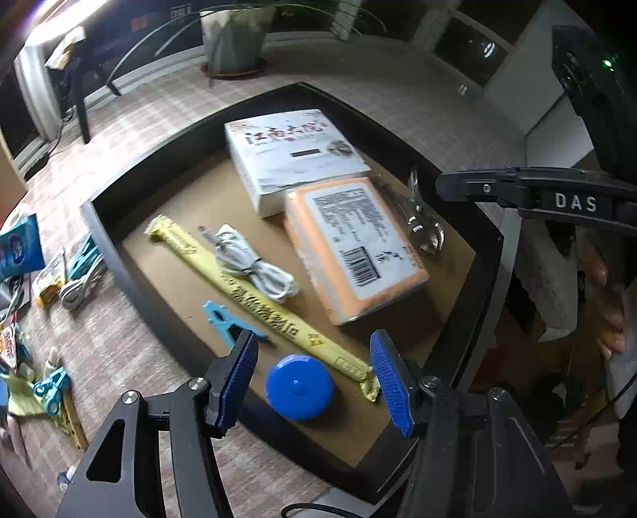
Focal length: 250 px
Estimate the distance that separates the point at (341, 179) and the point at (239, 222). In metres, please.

My estimate is 0.103 m.

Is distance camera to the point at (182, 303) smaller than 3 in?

no

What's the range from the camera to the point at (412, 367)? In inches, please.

3.3 in, roughly.

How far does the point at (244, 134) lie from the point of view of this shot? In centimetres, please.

Looks like 22.2 cm.

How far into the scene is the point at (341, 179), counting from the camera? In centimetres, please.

Close to 21.1 cm.

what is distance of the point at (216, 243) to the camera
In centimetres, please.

It's about 19.2 cm away.

